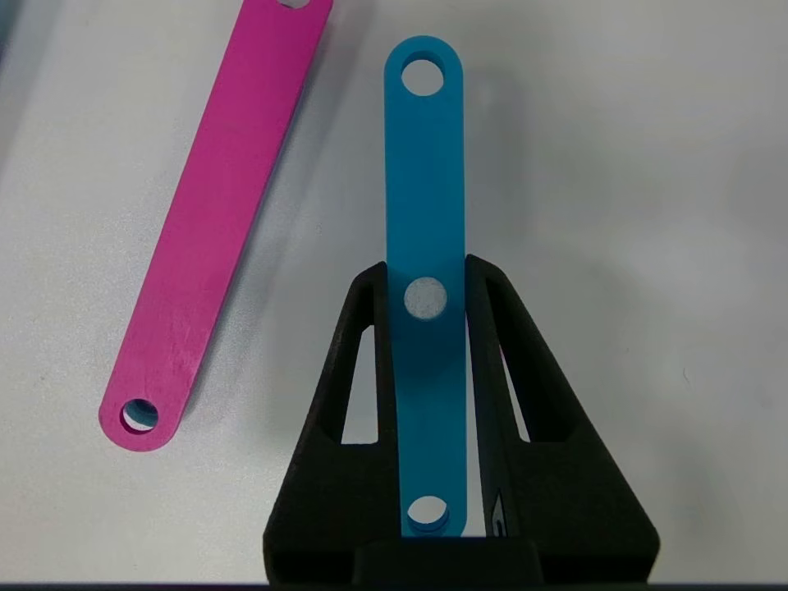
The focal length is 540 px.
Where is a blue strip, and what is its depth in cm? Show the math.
Location: (425, 205)
Endpoints: (388, 286), (463, 285)
Apparent size = √((463 − 388)² + (286 − 285)²) = 75 px
Actual size ≈ 1.8 cm
Depth = focal length × actual size / apparent size = 540 × 1.8 / 75 = 13.0 cm
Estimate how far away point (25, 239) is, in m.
0.14
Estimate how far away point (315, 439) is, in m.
0.09
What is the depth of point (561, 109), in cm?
15.0
